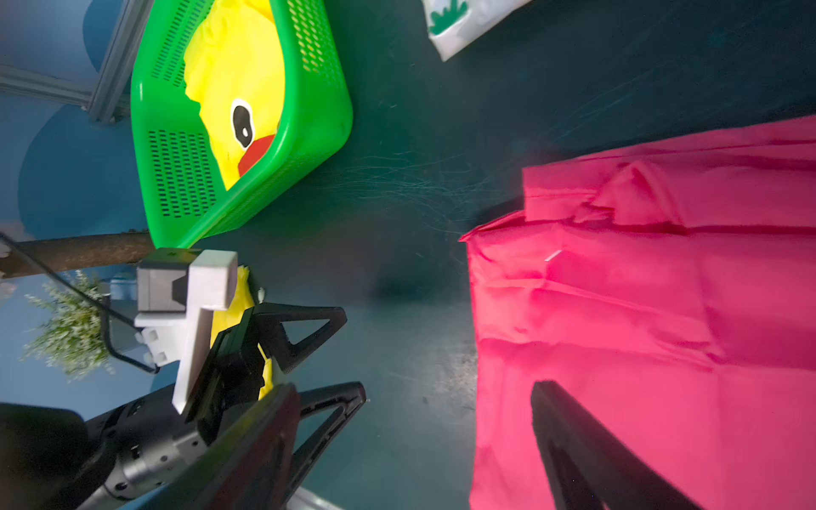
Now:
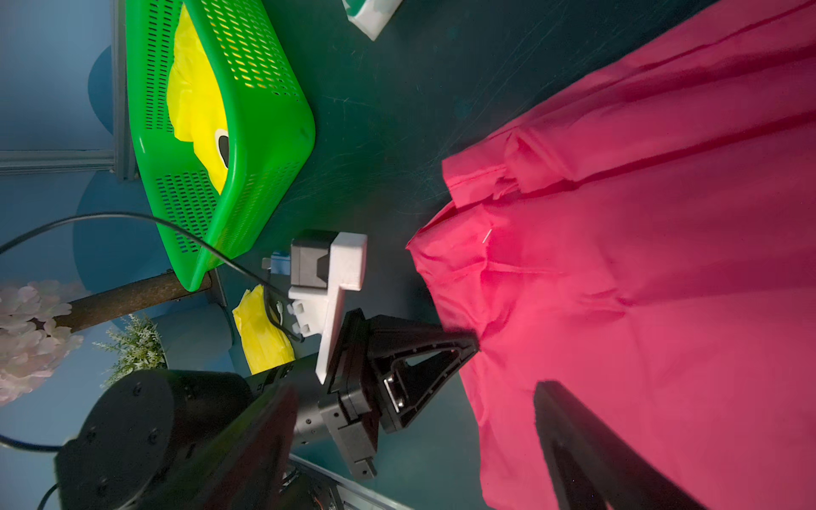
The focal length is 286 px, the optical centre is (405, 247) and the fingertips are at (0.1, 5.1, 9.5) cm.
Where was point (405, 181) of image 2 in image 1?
[441, 198]
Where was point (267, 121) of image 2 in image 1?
[314, 106]
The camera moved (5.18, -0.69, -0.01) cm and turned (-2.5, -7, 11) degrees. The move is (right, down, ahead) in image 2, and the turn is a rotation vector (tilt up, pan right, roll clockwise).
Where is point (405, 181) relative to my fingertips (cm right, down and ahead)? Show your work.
Same point in image 1: (441, 198)
Lens distortion: small
Corrected for the turn = (441, 198) rotated by (2.5, 7, -11) degrees = (466, 174)
Parallax in x = 466 - 405 = 61 px
Pixels from centre = 466 - 405 = 61 px
Depth = (focal length * move right - pixels from centre * move ahead) / parallax = (286 * 5.18 - 61 * (-0.01)) / 61 = (1481.48 - (-0.61)) / 61 = 1482.09 / 61 = 24.3 cm
Right of the camera ≈ 0.0 cm
Down from the camera ≈ -5.3 cm
Offset = (right, down, depth) - fingertips = (0.0, -5.3, 24.3) - (0.1, 5.1, 9.5) = (-0.1, -10.4, 14.8) cm
Is that point where the fingertips would close? no
